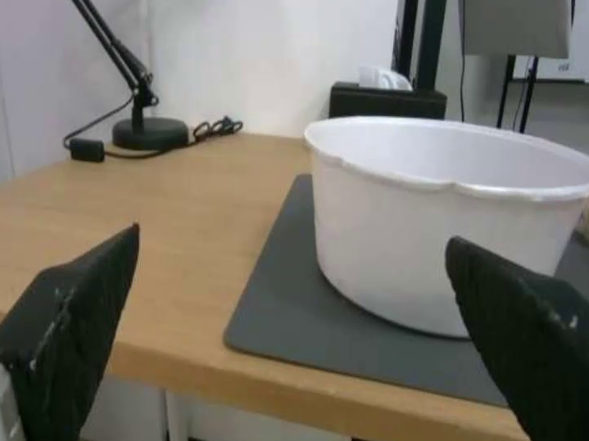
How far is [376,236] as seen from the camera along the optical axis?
0.939 ft

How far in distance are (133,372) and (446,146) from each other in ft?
1.155

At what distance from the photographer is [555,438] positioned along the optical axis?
9.2 cm

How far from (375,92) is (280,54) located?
0.754 feet

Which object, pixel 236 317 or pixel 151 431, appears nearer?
pixel 236 317

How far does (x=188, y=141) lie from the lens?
780mm

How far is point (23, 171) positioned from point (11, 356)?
1152mm

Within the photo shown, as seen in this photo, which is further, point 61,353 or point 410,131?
point 410,131

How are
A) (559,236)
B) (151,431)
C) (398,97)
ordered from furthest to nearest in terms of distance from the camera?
(151,431) → (398,97) → (559,236)

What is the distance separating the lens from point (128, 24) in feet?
2.850

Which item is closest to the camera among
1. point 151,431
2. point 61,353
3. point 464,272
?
point 61,353

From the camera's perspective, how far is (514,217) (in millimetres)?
260

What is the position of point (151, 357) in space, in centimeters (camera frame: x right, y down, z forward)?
(-10.5, 7.6, 28.1)

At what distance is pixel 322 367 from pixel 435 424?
0.074 meters

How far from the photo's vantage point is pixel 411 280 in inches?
11.26

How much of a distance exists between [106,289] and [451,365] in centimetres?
24.7

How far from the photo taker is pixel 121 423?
1.118 meters

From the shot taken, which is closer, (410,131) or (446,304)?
(446,304)

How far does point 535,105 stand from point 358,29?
94.92 inches

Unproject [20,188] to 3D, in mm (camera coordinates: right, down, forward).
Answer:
(-373, -33, 511)

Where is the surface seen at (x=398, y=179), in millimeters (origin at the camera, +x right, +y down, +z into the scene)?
(65, -19, 261)

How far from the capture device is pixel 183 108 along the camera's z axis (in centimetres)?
92.4

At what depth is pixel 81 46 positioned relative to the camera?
898mm
